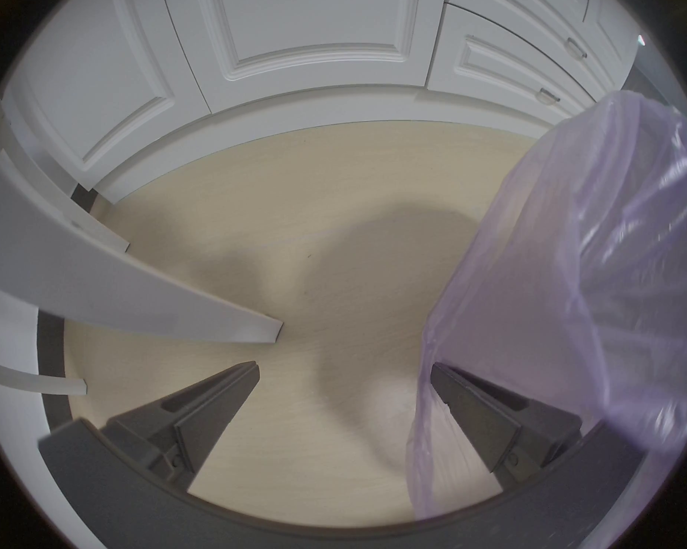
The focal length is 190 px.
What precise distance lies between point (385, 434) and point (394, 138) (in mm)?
468

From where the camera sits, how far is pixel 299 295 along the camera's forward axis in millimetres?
218

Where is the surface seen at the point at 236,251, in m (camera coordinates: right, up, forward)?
(-0.144, 0.031, 0.238)

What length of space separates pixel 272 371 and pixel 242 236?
180 millimetres

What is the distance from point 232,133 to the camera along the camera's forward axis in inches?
11.44

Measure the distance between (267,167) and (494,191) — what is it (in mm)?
411

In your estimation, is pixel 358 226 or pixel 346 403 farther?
pixel 358 226

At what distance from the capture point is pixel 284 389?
18.3 cm

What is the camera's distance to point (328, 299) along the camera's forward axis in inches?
8.52

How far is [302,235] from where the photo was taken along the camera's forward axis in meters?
0.24

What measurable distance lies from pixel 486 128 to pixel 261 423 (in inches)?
29.99

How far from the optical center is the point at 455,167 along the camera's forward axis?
0.30 m

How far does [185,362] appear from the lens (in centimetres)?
18.8

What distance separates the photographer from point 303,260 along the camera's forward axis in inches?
9.17

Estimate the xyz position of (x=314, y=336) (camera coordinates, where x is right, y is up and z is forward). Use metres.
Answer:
(-0.032, -0.068, 0.203)

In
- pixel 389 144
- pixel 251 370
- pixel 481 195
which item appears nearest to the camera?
pixel 251 370

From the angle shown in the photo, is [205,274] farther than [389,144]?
No

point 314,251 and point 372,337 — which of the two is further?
point 314,251

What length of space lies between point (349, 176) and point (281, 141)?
0.564 feet

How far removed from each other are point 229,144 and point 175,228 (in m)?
0.20

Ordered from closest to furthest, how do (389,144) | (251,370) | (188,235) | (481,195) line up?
(251,370), (188,235), (481,195), (389,144)

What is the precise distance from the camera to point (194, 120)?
0.759 ft

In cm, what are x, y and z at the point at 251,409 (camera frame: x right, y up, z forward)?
(-10.3, -15.1, 17.4)
